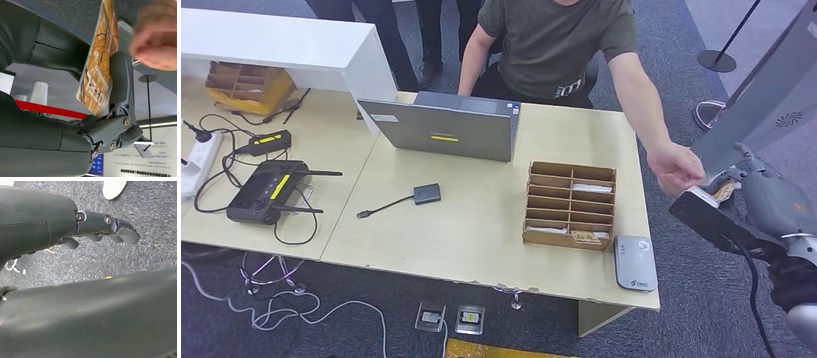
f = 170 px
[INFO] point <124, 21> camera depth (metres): 1.34
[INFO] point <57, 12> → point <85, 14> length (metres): 0.22
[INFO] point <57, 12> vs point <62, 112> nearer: point <62, 112>
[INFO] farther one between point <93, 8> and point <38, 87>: point <38, 87>
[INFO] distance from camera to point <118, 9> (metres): 1.25
